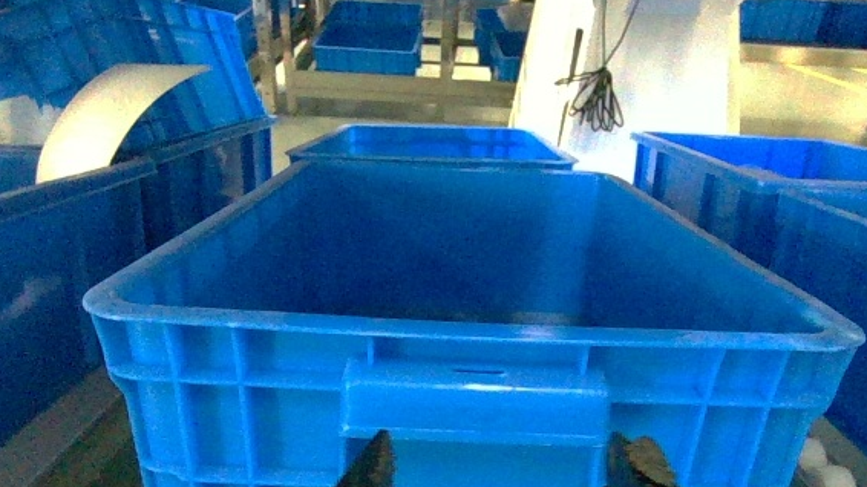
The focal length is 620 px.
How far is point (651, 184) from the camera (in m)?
0.94
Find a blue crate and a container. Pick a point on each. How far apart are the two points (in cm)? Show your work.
Blue crate: at (362, 299), depth ≈ 66.8 cm
Container: at (852, 245), depth ≈ 47.6 cm
Difference across the image ≈ 40.7 cm
Depth difference = 66.8 - 47.6 = 19.2 cm
Distance = sqrt(difference across the image^2 + depth difference^2) = sqrt(40.7^2 + 19.2^2) = 45.0 cm
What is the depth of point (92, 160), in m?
0.54
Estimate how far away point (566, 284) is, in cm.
65.5
